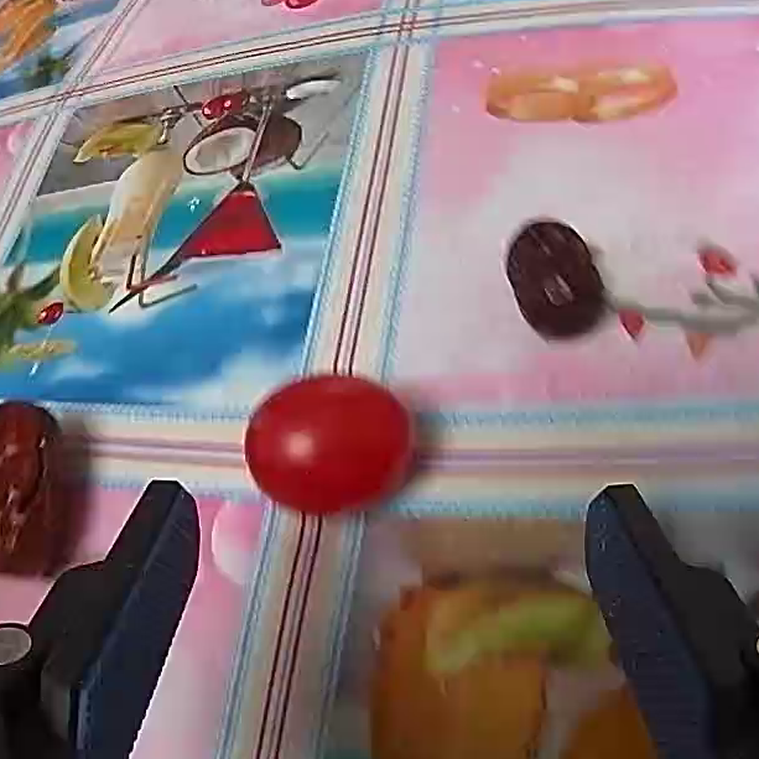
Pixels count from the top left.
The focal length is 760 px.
(1) Rotating the picture 90 degrees counterclockwise, which would sit farther right, the dark brown round fruit @ (555, 276) or the cherry tomato @ (327, 445)?
a: the cherry tomato
b: the dark brown round fruit
Solution: a
(2) If you nudge a selection box from the cherry tomato @ (327, 445) to the dark brown round fruit @ (555, 276) on this image using arrow keys, do you press right or left?
a: right
b: left
Solution: a
(3) Consider two statements: the dark brown round fruit @ (555, 276) is to the right of the cherry tomato @ (327, 445), and the dark brown round fruit @ (555, 276) is to the left of the cherry tomato @ (327, 445). Which statement fails, the second claim or the first claim?
a: the first claim
b: the second claim
Solution: b
(4) Suppose the image is a map with north at the top. Is the dark brown round fruit @ (555, 276) north of the cherry tomato @ (327, 445)?
a: no
b: yes
Solution: b
